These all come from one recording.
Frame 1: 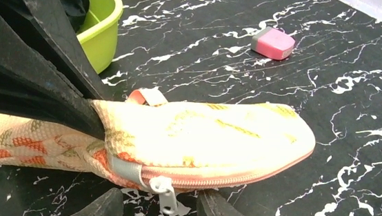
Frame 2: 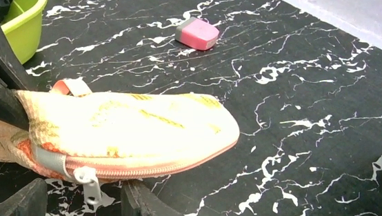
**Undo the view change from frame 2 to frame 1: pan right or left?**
Right

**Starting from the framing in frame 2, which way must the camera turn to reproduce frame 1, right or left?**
Left

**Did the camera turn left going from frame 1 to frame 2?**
No

